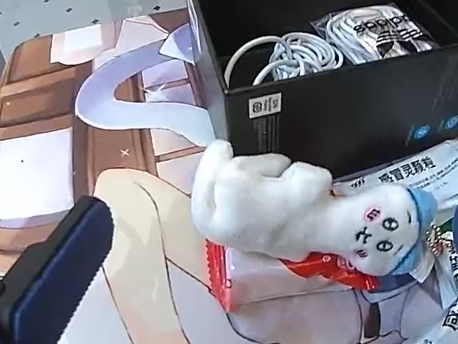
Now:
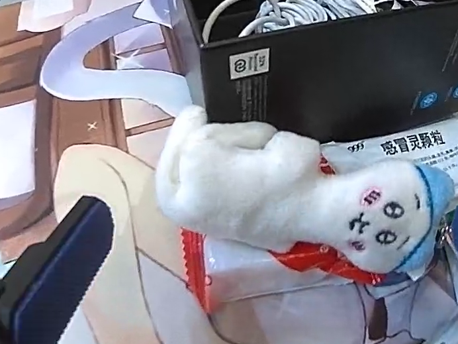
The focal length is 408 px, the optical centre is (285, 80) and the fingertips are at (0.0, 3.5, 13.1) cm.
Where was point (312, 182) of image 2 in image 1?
[325, 204]
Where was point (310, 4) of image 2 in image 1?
[319, 43]
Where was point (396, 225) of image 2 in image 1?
[392, 236]
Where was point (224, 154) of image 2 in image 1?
[253, 182]
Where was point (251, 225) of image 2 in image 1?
[276, 239]
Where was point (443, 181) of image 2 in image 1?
[429, 201]
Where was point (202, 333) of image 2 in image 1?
[222, 330]
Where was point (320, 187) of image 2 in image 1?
[332, 208]
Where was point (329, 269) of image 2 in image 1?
[331, 276]
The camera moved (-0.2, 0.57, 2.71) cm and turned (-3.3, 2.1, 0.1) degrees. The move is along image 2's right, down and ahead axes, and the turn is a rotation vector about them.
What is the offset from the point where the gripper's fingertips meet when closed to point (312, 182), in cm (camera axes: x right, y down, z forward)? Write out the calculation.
In image 1: (325, 204)
Lens distortion: too large to triangulate
Estimated depth ≈ 11.4 cm
Right of the camera = (x - centre x) × depth / focal length = (312 - 285) × 11.4 / 408 = 0.8 cm
Down from the camera = (y - centre y) × depth / focal length = (182 - 80) × 11.4 / 408 = 2.9 cm
Offset = (right, down, depth) - fingertips = (0.8, 2.9, 11.4) - (0.0, 3.5, 13.1) = (0.8, -0.6, -1.7) cm
Between the fingers? yes
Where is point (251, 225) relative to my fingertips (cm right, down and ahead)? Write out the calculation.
In image 1: (276, 239)
Lens distortion: too large to triangulate
Estimated depth ≈ 11.1 cm
Right of the camera ≈ -1.0 cm
Down from the camera ≈ 4.1 cm
Offset = (right, down, depth) - fingertips = (-1.0, 4.1, 11.1) - (0.0, 3.5, 13.1) = (-1.0, 0.6, -2.0) cm
Between the fingers? yes
